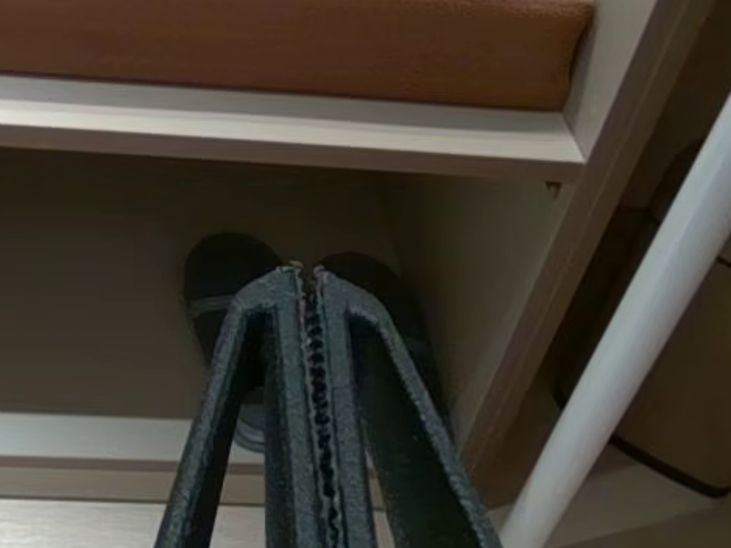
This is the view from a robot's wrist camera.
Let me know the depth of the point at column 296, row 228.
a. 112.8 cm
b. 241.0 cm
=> a.
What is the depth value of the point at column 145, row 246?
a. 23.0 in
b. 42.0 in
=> b.
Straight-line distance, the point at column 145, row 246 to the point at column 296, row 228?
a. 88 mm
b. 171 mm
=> b.
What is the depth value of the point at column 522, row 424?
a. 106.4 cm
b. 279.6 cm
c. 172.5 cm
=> a.
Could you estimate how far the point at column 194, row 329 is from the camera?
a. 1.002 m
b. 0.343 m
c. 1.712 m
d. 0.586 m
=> a.
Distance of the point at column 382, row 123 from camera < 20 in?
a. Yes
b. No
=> b.
